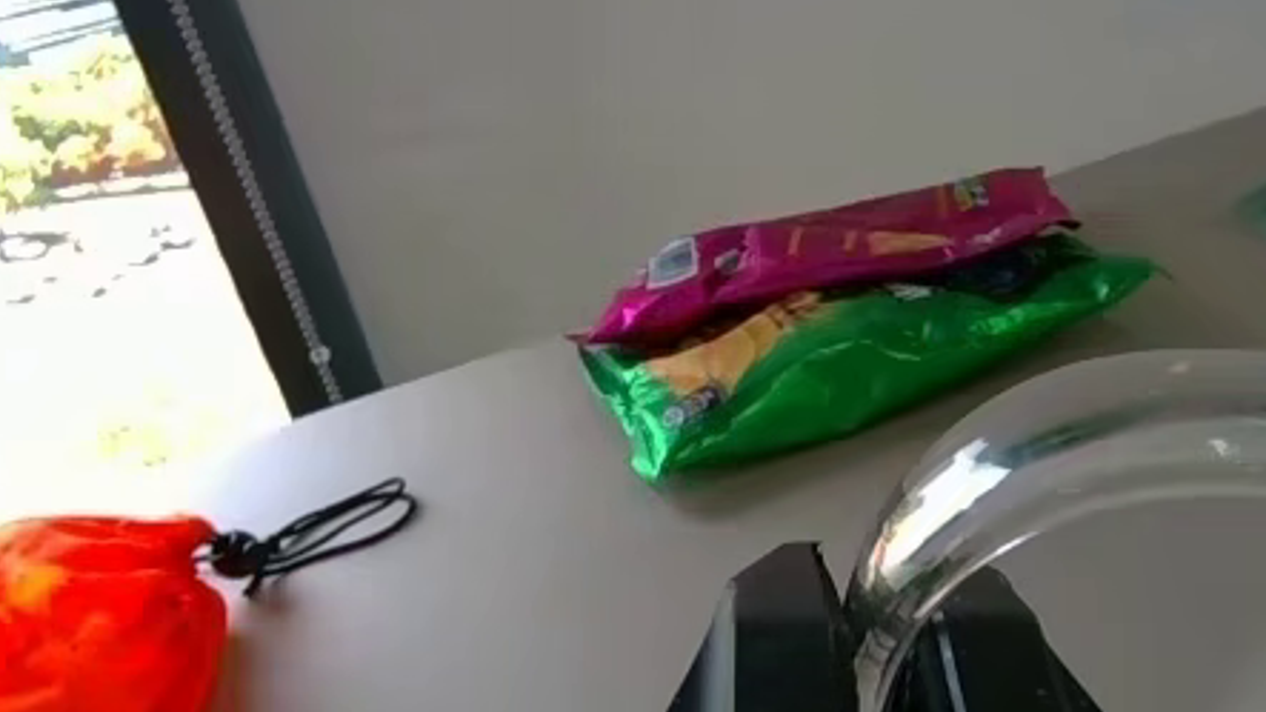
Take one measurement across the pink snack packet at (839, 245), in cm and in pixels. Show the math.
True span ~ 19.0 cm
Endpoints: (606, 308), (1048, 189)
Span in the image = sqrt((1048 - 606)**2 + (308 - 189)**2) = 458 px
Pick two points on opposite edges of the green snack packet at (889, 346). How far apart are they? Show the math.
True span ~ 19.6 cm
Endpoints: (614, 417), (1143, 282)
Span in the image = sqrt((1143 - 614)**2 + (417 - 282)**2) = 546 px
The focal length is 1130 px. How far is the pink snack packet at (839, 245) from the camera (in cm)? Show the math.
Depth = focal length * true span / span in the image = 1130 * 19.0 / 458 = 46.9 cm
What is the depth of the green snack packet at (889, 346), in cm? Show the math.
Depth = focal length * true span / span in the image = 1130 * 19.6 / 546 = 40.6 cm
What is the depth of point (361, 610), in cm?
34.6
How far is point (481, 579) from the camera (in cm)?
34.8
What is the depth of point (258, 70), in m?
0.574
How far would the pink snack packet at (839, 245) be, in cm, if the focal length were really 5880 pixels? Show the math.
Depth = focal length * true span / span in the image = 5880 * 19.0 / 458 = 243.9 cm
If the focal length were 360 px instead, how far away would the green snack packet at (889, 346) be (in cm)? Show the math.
Depth = focal length * true span / span in the image = 360 * 19.6 / 546 = 12.9 cm
